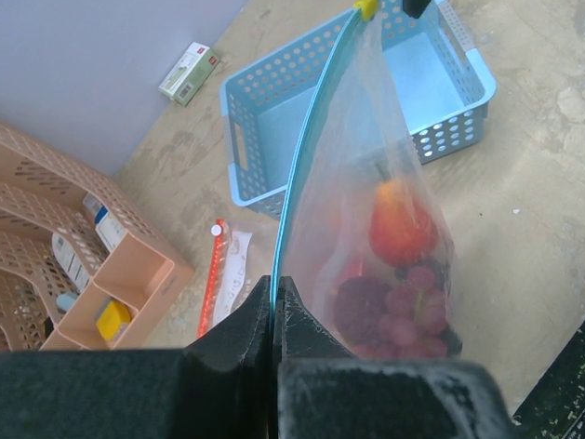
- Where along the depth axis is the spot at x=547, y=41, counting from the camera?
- Close to 408 millimetres.
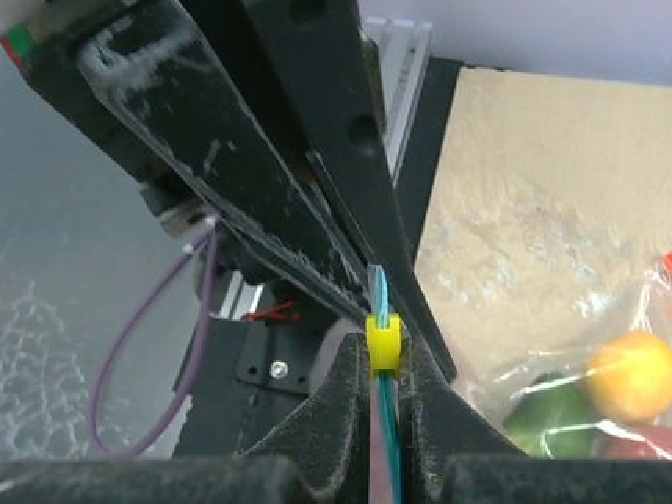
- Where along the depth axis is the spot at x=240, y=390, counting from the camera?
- Close to 478 millimetres.
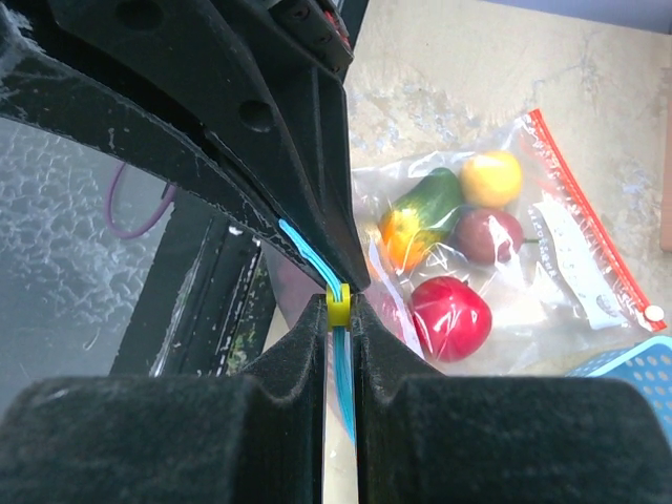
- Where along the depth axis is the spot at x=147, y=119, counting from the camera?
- Close to 95 millimetres.
